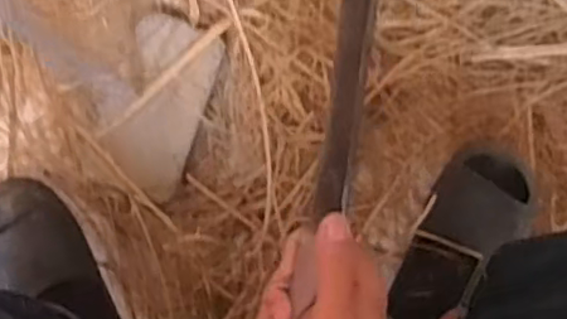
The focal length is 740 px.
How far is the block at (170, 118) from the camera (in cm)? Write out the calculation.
Opposite edges: (188, 20), (129, 179)
Actual span ~ 19.6 cm
Apparent span = sqrt((188 - 129)**2 + (179 - 20)**2) = 170 px
Distance from the camera = focal length * actual span / apparent span = 740 * 19.6 / 170 = 85.3 cm
